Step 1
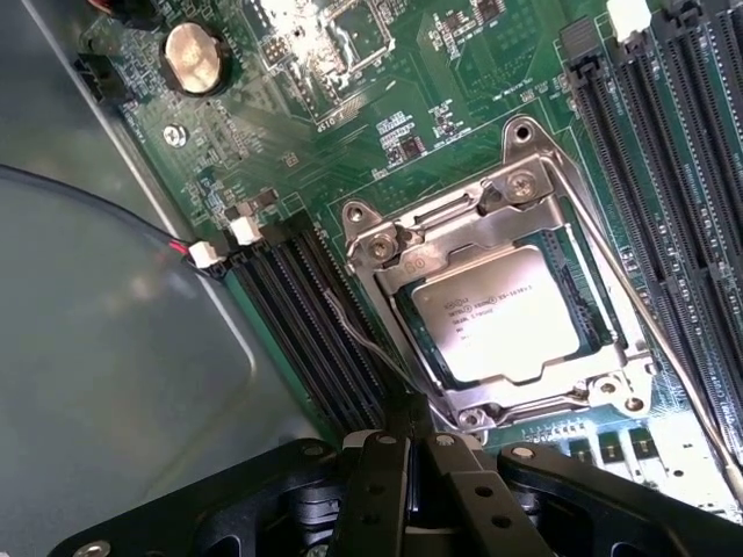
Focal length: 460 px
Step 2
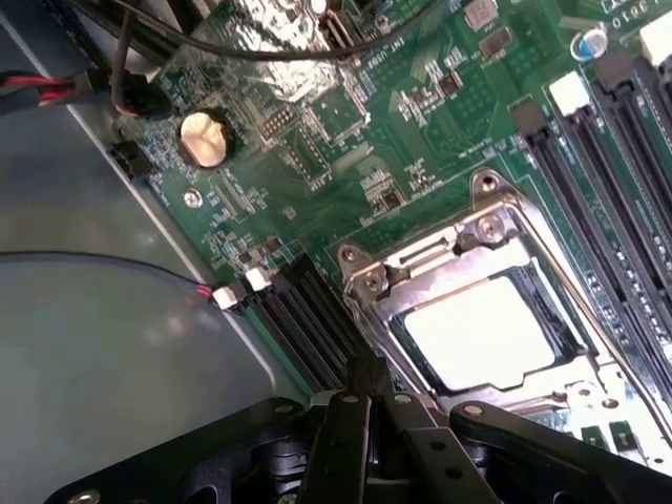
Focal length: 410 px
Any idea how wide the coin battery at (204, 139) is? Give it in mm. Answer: Roughly 22 millimeters.
